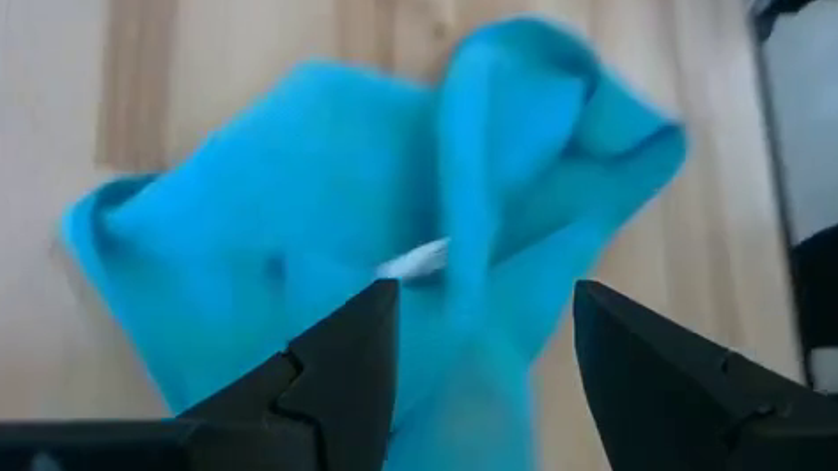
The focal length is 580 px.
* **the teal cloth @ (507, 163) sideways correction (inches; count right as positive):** 0.7
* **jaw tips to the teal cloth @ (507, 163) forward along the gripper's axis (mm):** 112
